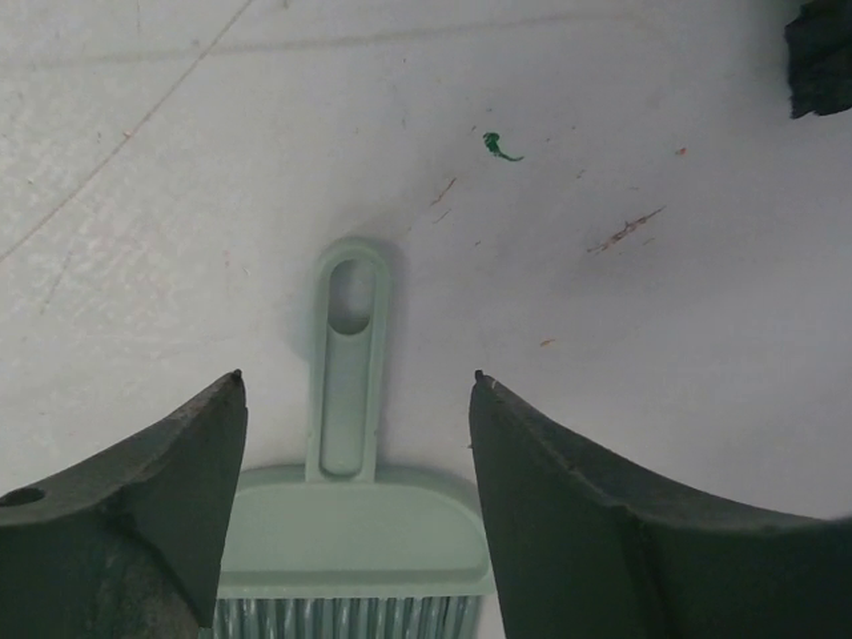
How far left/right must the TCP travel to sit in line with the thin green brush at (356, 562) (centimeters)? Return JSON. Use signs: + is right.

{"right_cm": -0.1}

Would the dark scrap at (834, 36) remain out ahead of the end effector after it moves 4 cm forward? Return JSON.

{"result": true}

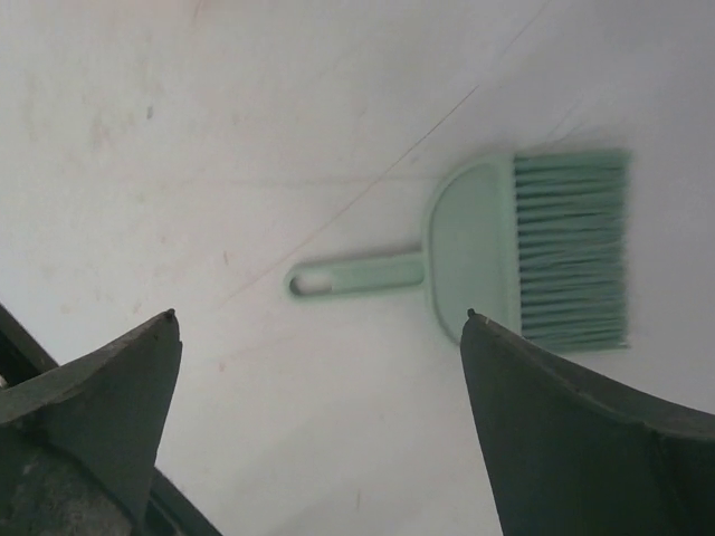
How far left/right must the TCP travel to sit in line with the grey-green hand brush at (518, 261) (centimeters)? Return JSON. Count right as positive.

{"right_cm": 11.3}

